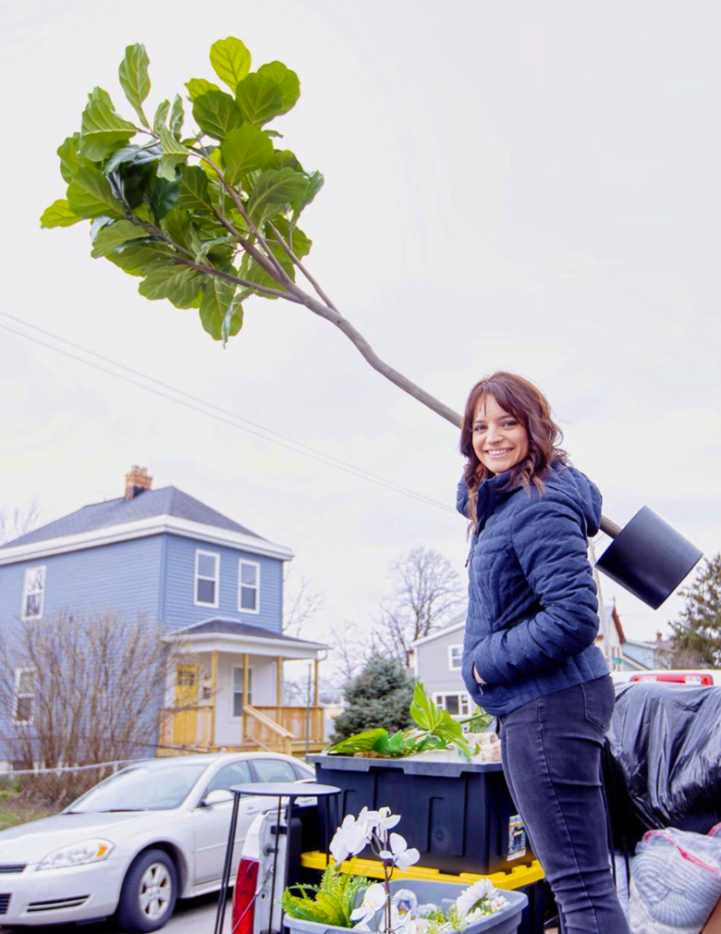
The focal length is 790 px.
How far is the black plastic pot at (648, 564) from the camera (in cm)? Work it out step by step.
Edge pixels: (617, 533), (679, 585)
Actual size ≈ 19.9 cm
Size in pixels = √((679 − 617)² + (585 − 533)²) = 81 px
Distance from the camera = focal length × actual size ÷ size in pixels = 790 × 19.9 ÷ 81 = 194.1 cm
